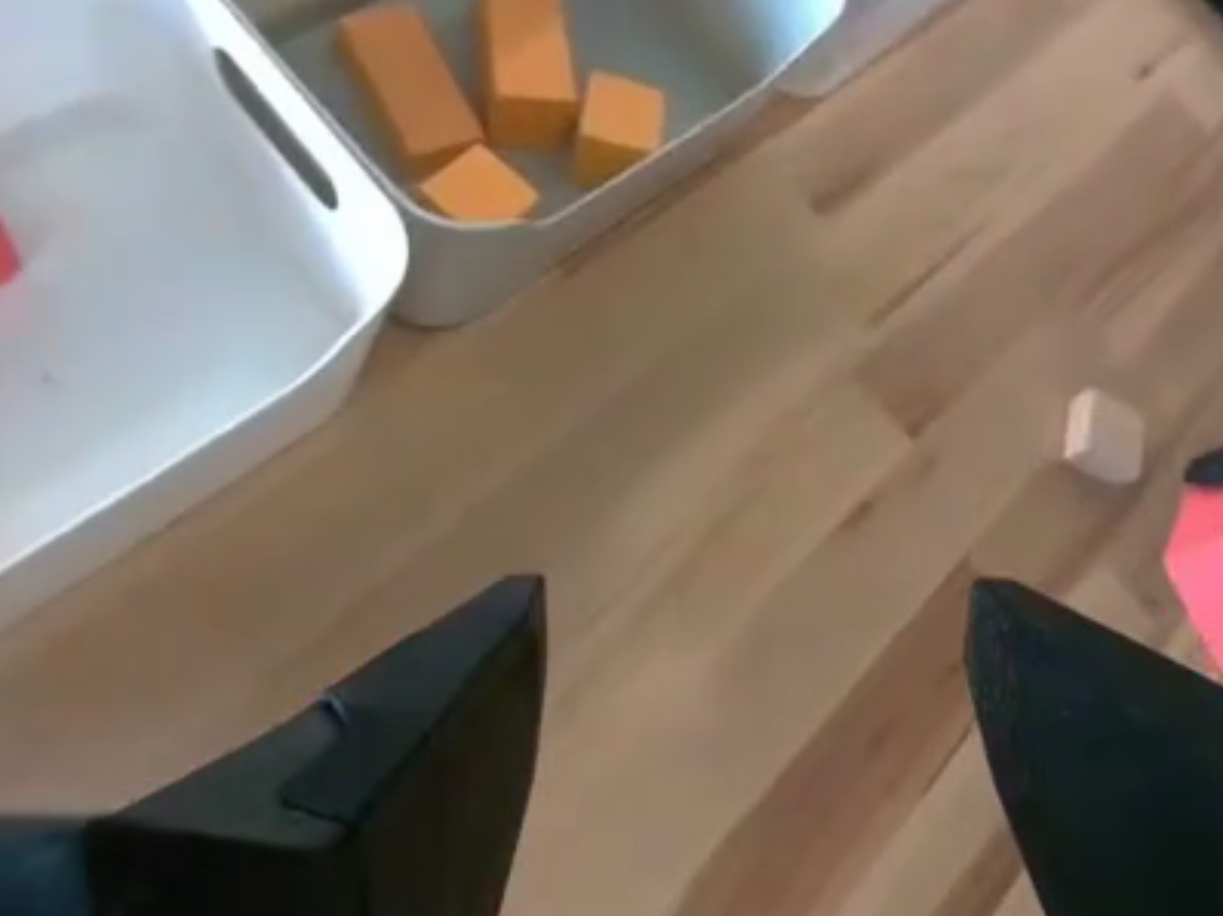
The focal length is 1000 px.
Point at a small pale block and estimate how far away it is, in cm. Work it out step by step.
Location: (1104, 431)
Edges: (1100, 480), (1109, 394)
Apparent size = √((1109 − 1100)² + (480 − 394)²) = 86 px
Physical size ≈ 3.7 cm
Depth = focal length × physical size / apparent size = 1000 × 3.7 / 86 = 43.0 cm
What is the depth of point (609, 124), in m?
0.36
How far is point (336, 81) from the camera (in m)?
0.36
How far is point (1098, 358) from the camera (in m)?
0.44
